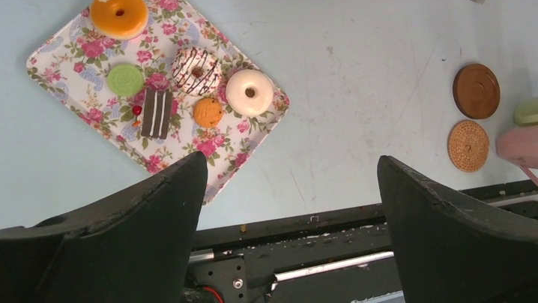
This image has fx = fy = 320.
**Question:** If a grasp were aimed at the exact centre of this view, on which side of the gripper would the green disc @ (124, 79) be, left or right?
**Answer:** left

**Question:** If I poke the chocolate bar @ (156, 112) on its left side, will it slide toward the centre of the photo?
**Answer:** yes

**Question:** In the camera's view, should the gripper head left or right to get from the small orange biscuit @ (207, 112) to the orange doughnut @ (119, 12)?
**Answer:** left

**Question:** Suppose the robot wants the chocolate bar @ (156, 112) dead centre in its view. Should it rotate the camera right or left?
**Answer:** left

